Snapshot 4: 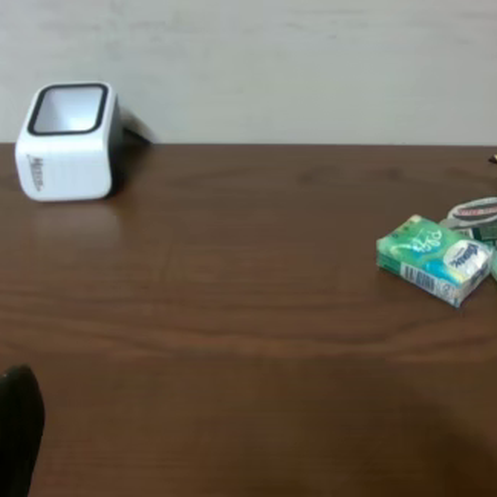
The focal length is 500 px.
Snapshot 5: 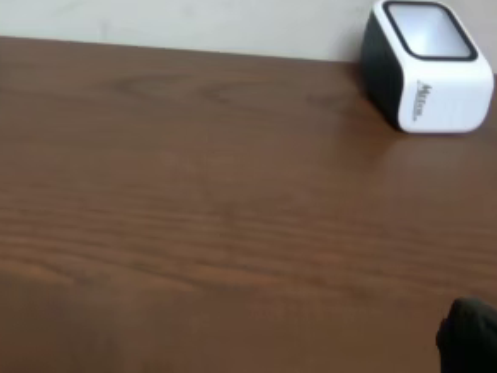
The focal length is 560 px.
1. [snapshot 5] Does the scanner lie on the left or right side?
right
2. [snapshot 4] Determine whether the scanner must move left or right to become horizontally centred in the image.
right
